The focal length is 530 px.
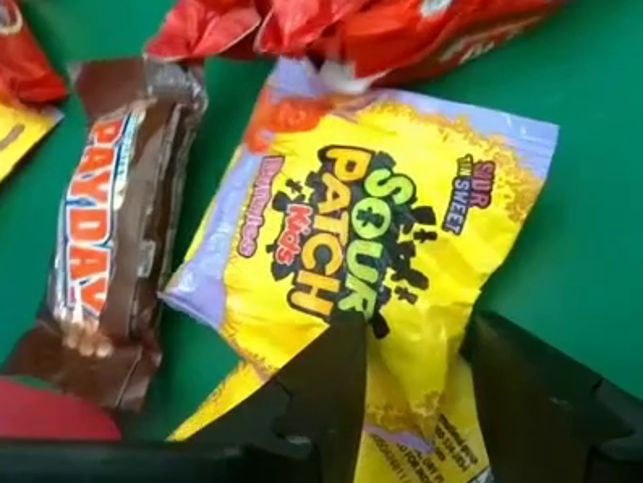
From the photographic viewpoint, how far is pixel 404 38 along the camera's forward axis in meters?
0.118

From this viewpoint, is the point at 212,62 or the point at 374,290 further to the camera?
the point at 212,62

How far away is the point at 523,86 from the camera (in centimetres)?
12.5

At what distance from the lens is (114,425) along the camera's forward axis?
13.8 cm

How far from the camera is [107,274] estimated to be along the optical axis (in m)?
0.139

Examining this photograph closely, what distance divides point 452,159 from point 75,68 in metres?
0.115

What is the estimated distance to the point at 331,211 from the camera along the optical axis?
0.367 ft

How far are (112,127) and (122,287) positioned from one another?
0.046 meters

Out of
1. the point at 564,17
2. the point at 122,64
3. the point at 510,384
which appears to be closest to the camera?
the point at 510,384

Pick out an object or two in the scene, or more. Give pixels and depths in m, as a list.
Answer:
- yellow Sour Patch pack (361, 224): 0.109 m
- brown PayDay bar (120, 224): 0.140 m

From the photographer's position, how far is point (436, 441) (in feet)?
0.334

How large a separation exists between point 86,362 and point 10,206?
0.289ft

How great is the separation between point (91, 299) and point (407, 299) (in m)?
0.085

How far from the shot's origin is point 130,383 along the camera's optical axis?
13.5 cm

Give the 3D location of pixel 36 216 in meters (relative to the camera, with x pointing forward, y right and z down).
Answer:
(0.187, -0.099, -0.009)

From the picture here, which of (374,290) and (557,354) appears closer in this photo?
(557,354)

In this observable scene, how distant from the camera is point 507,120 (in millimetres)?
110

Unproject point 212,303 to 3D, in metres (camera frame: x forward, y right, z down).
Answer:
(0.117, -0.024, 0.014)
